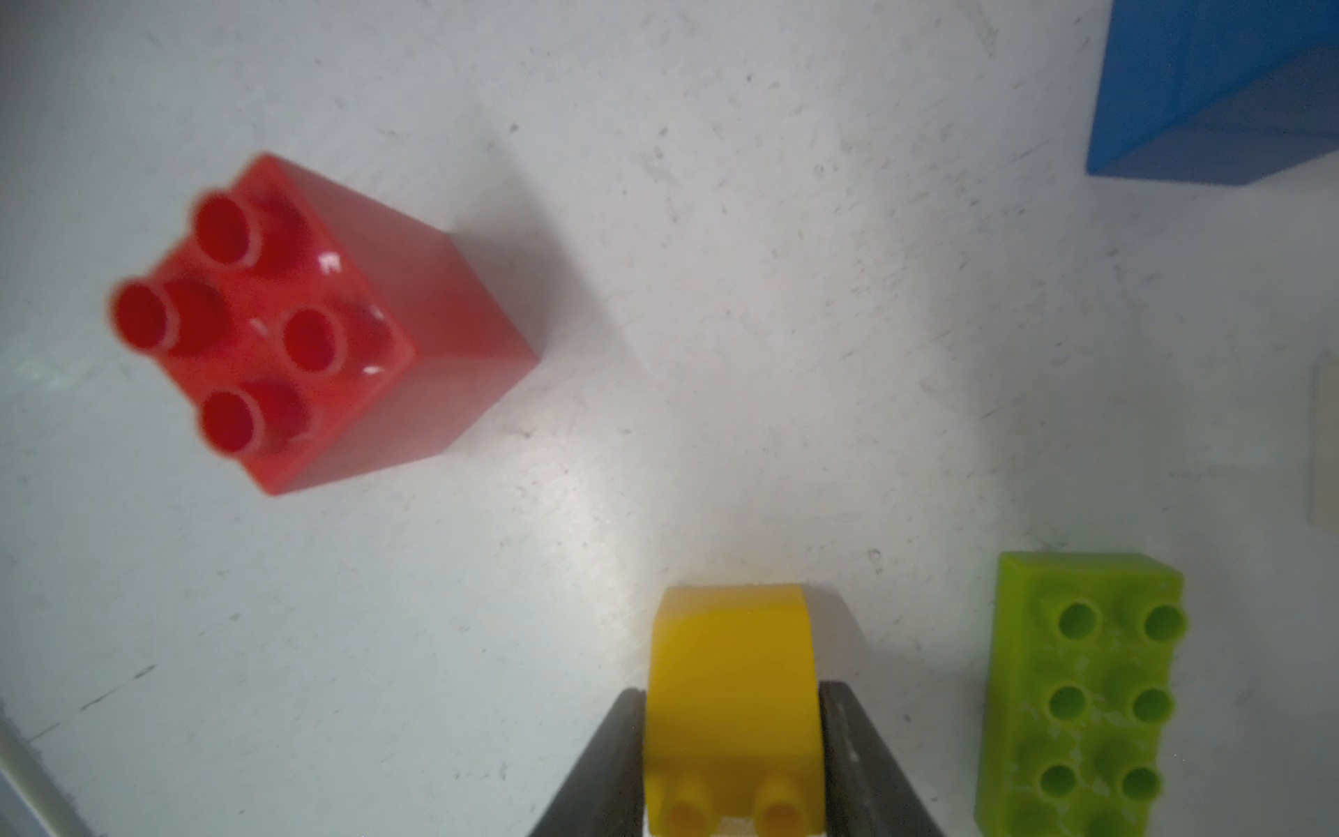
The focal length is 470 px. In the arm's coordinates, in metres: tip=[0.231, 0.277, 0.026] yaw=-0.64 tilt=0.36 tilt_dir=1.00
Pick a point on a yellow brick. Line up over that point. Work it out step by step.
Yellow brick: pixel (732, 751)
Where the gripper would land: (706, 699)
Offset right in the image: about 0.003 m
Offset up in the image: about 0.002 m
Image right, in the arm's axes = (cos(yaw), sin(yaw)) = (cos(-0.64), sin(-0.64)) = (0.802, -0.597)
Image up, in the arm's axes = (-sin(yaw), cos(yaw)) = (0.597, 0.802)
Move = offset right * image right + offset up * image up = 0.003 * (0.802, -0.597) + 0.002 * (0.597, 0.802) = (0.004, 0.000) m
New position = tip + move = (0.231, 0.277) + (0.004, 0.000) = (0.235, 0.277) m
Distance to move = sqrt(0.004^2 + 0.000^2) = 0.004 m
Lined up before moving (within 0.02 m)? 0.004 < 0.02, so yes
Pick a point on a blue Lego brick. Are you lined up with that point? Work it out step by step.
Blue Lego brick: pixel (1220, 74)
Where the gripper would land: (706, 699)
Offset right in the image: about 0.068 m
Offset up in the image: about 0.099 m
Image right, in the arm's axes = (cos(yaw), sin(yaw)) = (cos(-0.64), sin(-0.64)) = (0.802, -0.597)
Image up, in the arm's axes = (-sin(yaw), cos(yaw)) = (0.597, 0.802)
Move = offset right * image right + offset up * image up = 0.068 * (0.802, -0.597) + 0.099 * (0.597, 0.802) = (0.114, 0.039) m
New position = tip + move = (0.231, 0.277) + (0.114, 0.039) = (0.345, 0.316) m
Distance to move = sqrt(0.114^2 + 0.039^2) = 0.120 m
Lined up (within 0.02 m)? 0.120 >= 0.02, so no
